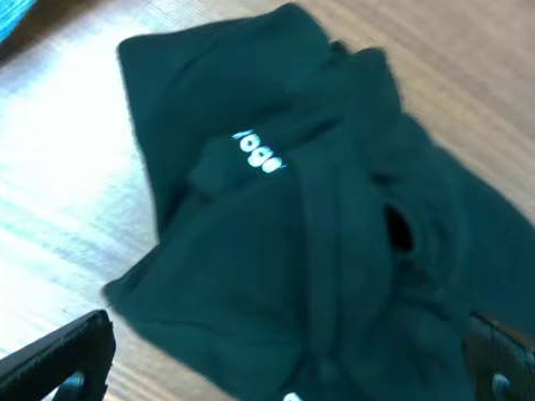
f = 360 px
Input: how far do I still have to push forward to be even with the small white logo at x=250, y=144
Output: 14.2 centimetres
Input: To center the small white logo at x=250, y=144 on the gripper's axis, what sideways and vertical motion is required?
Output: left by 2.5 centimetres; up by 0.6 centimetres
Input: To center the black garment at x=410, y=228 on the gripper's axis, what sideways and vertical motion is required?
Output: right by 7.5 centimetres; down by 4.4 centimetres
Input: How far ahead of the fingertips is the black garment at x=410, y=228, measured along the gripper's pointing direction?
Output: 12.6 centimetres
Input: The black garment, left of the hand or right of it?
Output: right
